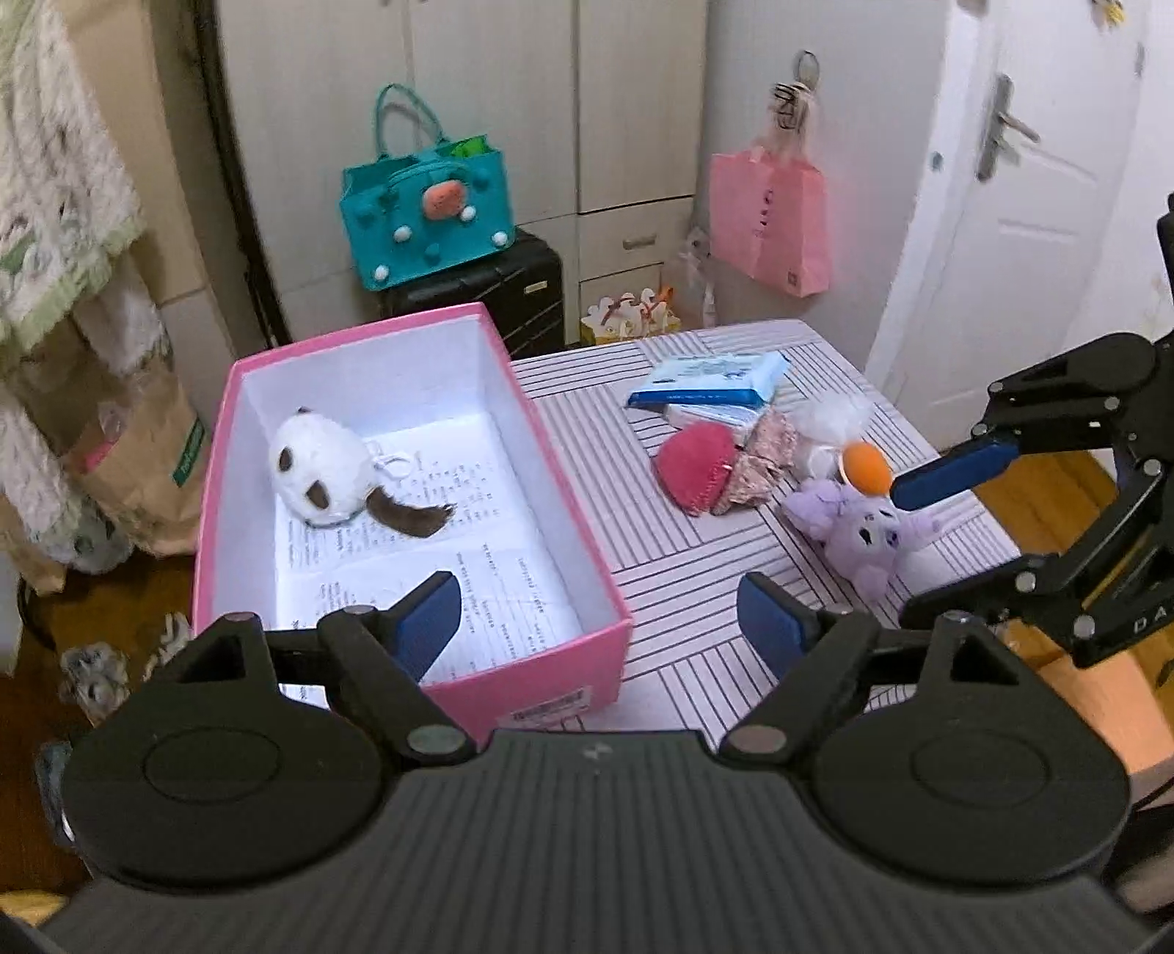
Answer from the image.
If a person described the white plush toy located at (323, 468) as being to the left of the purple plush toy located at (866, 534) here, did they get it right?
yes

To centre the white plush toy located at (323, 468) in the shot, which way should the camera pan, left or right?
left

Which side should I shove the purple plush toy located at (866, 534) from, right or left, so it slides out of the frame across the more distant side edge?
right

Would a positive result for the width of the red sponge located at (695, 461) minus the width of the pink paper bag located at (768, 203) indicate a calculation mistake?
yes

